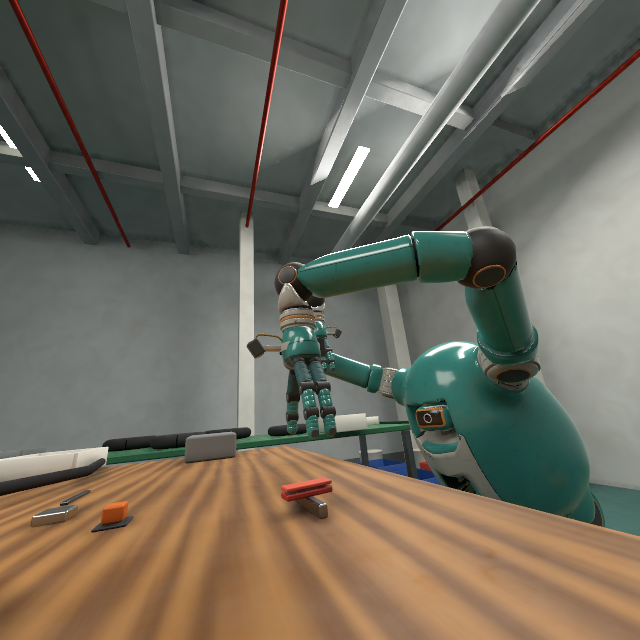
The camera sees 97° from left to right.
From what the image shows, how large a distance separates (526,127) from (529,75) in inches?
42.26

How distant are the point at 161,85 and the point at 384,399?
5.955 meters

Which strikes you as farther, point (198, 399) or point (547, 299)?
point (198, 399)

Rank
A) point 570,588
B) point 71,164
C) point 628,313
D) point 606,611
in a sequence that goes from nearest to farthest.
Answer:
point 606,611 < point 570,588 < point 628,313 < point 71,164

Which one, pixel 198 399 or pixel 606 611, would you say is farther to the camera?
pixel 198 399

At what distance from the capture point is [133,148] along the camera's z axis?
371.0cm

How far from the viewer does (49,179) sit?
372.5 centimetres

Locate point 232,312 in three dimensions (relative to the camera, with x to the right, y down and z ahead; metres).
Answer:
(-1.726, -0.148, 5.568)

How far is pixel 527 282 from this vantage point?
4009mm

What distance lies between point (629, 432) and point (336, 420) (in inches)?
128.19

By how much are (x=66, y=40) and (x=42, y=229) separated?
11.556 ft

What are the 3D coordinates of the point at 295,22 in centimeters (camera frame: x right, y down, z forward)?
(-23.1, -280.9, 266.5)

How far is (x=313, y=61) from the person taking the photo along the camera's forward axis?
9.130 feet

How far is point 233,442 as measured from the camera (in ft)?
3.562

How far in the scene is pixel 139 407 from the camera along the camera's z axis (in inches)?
178.63

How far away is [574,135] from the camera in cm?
353.4

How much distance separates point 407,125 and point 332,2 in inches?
62.67

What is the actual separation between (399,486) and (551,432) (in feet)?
1.483

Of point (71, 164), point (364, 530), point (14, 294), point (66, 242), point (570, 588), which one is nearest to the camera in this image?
point (570, 588)

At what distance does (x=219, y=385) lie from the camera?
5043 millimetres

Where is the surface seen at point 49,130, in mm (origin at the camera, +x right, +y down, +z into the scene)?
(-3265, -2288, 3407)

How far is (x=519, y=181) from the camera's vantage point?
4.170 metres

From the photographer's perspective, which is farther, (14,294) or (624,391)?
(14,294)
